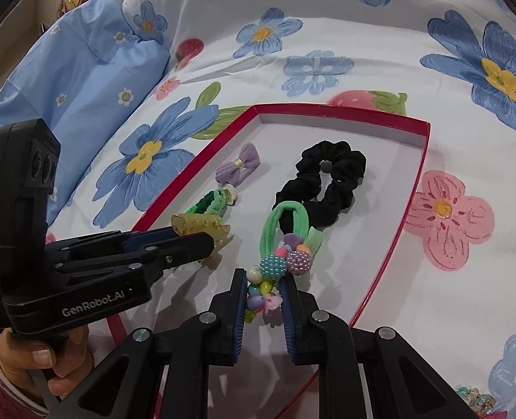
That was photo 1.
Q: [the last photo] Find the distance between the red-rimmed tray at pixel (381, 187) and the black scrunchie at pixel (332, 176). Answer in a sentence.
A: The distance of the red-rimmed tray at pixel (381, 187) from the black scrunchie at pixel (332, 176) is about 4.1 cm.
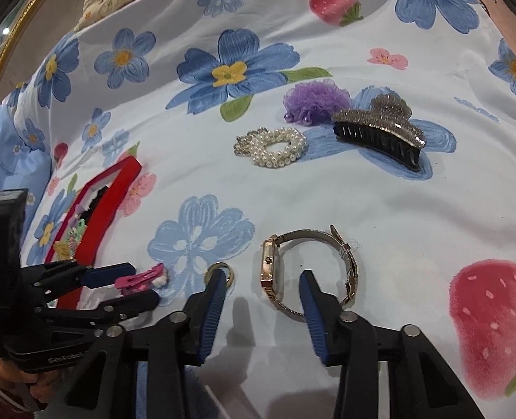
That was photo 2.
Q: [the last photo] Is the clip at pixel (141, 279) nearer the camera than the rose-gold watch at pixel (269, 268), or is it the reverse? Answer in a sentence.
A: For the clip at pixel (141, 279) versus the rose-gold watch at pixel (269, 268), closer to the camera is the rose-gold watch.
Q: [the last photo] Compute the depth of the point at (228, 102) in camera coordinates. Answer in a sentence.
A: From the lens, the point at (228, 102) is about 31.4 cm away.
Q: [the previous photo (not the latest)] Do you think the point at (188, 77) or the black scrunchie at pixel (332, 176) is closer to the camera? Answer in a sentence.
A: Between the point at (188, 77) and the black scrunchie at pixel (332, 176), the lens is nearest to the black scrunchie at pixel (332, 176).
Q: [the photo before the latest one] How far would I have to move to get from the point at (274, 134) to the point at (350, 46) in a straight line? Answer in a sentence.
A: The distance separating the point at (274, 134) and the point at (350, 46) is roughly 20.7 cm.
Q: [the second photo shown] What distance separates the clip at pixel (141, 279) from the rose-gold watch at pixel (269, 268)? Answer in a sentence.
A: The real-world distance between the clip at pixel (141, 279) and the rose-gold watch at pixel (269, 268) is approximately 12.3 cm.
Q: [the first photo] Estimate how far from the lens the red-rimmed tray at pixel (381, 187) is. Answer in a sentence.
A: The estimated depth of the red-rimmed tray at pixel (381, 187) from the camera is 14.9 cm.
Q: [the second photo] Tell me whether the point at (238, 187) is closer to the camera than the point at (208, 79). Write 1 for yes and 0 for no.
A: 1
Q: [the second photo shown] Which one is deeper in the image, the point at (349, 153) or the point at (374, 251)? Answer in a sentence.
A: Ranking the point at (374, 251) and the point at (349, 153) by depth, the farther comes out as the point at (349, 153).
